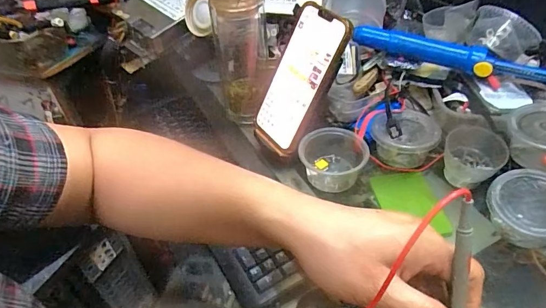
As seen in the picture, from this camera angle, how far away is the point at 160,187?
0.333 meters

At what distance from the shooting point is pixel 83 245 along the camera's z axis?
88.4cm

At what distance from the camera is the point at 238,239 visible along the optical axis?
0.327m

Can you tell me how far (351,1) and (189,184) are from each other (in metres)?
0.381

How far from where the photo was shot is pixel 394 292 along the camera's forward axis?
248 millimetres

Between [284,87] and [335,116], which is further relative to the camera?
[335,116]

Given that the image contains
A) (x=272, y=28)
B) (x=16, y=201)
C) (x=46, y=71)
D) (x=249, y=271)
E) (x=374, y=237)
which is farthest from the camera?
(x=46, y=71)

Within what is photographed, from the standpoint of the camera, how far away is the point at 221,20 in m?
0.477

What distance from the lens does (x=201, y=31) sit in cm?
60.7

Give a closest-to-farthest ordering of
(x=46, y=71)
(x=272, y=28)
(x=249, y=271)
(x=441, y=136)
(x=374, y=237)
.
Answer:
(x=374, y=237), (x=441, y=136), (x=249, y=271), (x=272, y=28), (x=46, y=71)

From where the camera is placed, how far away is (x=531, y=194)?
0.382 metres

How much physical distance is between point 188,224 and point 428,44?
0.350 m

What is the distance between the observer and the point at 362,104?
500 mm

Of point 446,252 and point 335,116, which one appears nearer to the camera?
point 446,252

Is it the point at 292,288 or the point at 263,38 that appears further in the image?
the point at 263,38

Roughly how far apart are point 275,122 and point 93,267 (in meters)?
0.700

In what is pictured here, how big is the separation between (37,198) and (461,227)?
0.303 m

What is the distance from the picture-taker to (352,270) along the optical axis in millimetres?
251

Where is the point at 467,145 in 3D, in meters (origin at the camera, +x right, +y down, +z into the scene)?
(0.229, -0.010, 0.454)

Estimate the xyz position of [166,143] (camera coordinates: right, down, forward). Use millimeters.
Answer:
(-99, -9, 373)

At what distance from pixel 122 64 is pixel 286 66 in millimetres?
358

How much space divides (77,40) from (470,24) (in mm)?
649

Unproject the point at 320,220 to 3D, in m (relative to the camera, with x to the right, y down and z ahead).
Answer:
(0.034, 0.047, 0.271)
